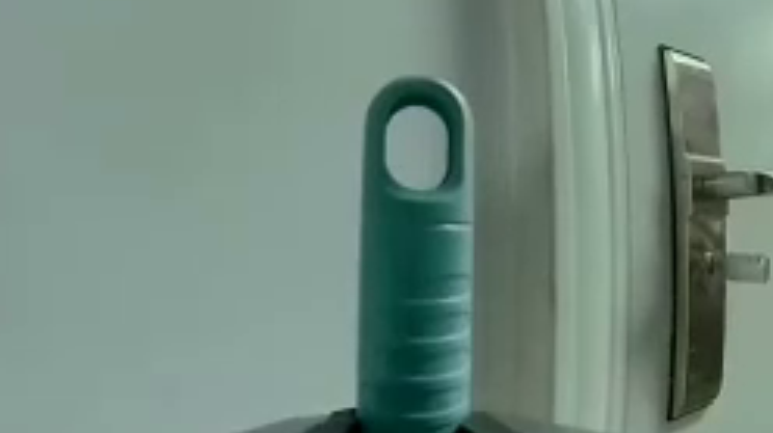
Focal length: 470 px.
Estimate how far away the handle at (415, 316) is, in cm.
10.3
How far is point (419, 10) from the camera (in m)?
0.285
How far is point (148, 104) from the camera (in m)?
0.214
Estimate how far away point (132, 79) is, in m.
0.212
